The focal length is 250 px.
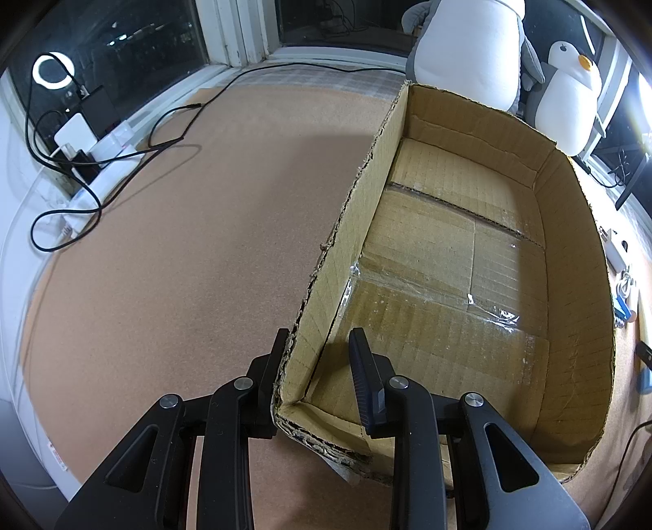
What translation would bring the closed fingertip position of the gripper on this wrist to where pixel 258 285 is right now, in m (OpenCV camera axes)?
(-0.037, -0.026, 0.024)

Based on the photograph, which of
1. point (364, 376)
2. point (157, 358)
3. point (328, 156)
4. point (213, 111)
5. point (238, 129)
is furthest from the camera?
point (213, 111)

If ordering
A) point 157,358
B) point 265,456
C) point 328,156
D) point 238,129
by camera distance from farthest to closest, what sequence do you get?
point 238,129 > point 328,156 > point 157,358 > point 265,456

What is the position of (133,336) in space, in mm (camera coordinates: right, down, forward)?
(-134, 46, 141)

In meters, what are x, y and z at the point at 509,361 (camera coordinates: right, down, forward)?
(0.118, 0.056, 0.115)

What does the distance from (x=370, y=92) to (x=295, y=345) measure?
35.0cm

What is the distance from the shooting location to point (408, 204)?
0.173 m

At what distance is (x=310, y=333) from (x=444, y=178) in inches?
6.88

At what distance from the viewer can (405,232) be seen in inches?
6.38

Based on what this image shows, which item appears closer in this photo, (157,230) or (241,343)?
(241,343)

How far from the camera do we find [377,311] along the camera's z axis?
138 mm

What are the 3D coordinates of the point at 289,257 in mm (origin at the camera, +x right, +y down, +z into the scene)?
(-19, -10, 162)

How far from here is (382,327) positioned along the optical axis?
0.133 metres

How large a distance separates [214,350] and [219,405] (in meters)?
0.079

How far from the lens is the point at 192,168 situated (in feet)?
0.702

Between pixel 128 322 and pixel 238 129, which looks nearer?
pixel 128 322

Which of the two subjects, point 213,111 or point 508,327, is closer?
point 508,327

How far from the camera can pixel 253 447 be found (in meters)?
0.111

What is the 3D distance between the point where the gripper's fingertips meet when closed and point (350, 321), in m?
0.020

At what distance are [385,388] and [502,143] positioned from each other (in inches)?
9.53

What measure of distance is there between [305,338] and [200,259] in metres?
0.114

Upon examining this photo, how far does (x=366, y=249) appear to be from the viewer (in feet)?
0.516

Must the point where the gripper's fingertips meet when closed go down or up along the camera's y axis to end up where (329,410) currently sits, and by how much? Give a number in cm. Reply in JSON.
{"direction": "down", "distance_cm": 3.6}

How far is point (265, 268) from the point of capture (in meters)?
0.160

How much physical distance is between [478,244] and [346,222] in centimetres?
11.6

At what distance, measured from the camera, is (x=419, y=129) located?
20.1 cm

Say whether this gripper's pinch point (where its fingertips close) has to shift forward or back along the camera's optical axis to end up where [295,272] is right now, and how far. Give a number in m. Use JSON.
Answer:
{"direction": "forward", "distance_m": 0.027}
